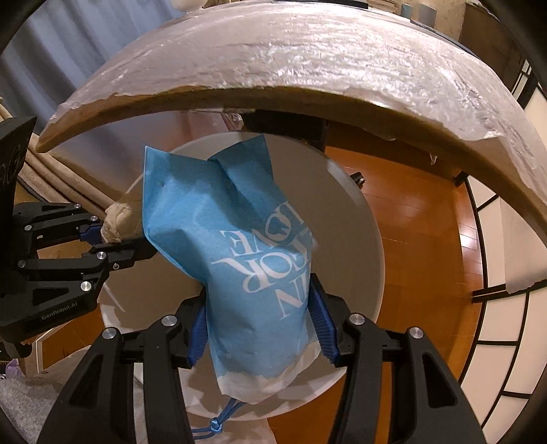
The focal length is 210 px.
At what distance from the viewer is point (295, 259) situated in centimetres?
9.0

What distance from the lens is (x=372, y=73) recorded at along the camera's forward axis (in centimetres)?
7.1

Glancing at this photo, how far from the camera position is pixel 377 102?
6.5cm

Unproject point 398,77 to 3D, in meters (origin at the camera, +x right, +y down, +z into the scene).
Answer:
(0.068, -0.078, 0.069)

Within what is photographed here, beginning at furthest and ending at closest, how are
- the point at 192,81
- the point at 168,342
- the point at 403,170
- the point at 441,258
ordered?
1. the point at 403,170
2. the point at 441,258
3. the point at 192,81
4. the point at 168,342

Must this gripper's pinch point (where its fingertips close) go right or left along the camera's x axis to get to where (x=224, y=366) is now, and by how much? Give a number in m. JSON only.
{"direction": "left", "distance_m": 0.021}

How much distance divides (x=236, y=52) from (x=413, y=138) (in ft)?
0.35

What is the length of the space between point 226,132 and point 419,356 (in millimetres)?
223

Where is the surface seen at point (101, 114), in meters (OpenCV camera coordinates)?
(-0.117, -0.083, 0.098)

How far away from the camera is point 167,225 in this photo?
8.2cm

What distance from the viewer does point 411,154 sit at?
103.6cm

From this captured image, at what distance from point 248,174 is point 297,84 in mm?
50

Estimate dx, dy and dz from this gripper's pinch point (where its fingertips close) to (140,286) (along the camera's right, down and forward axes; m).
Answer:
(-0.136, 0.024, 0.065)

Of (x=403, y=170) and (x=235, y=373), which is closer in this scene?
(x=235, y=373)

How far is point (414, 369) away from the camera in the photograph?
1.72 inches

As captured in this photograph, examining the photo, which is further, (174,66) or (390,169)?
(390,169)

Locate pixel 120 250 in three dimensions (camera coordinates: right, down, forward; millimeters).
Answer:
(-92, 13, 111)

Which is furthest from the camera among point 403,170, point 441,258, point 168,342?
point 403,170

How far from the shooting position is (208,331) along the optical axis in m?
0.09

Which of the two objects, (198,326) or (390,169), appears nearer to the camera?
(198,326)

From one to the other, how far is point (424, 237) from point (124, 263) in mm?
1200

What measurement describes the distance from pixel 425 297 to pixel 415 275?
13.0 cm

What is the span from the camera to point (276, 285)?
0.08 meters

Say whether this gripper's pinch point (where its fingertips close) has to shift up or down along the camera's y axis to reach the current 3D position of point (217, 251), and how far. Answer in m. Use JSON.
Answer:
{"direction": "up", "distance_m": 0.028}

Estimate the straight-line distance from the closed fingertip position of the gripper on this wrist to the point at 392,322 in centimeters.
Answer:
94.7

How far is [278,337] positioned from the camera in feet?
0.28

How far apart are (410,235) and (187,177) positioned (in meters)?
1.12
